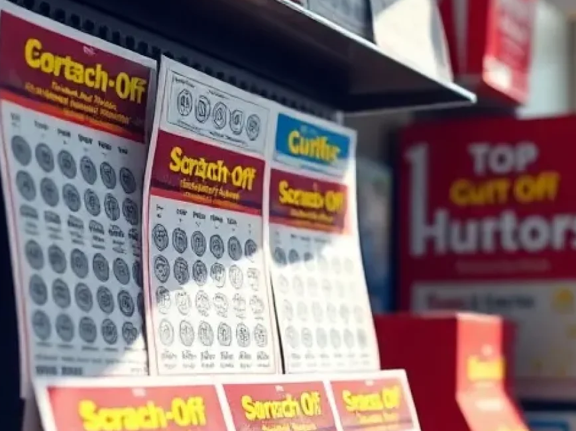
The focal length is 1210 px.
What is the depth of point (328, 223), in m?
1.553
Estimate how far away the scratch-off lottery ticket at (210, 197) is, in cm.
133.2
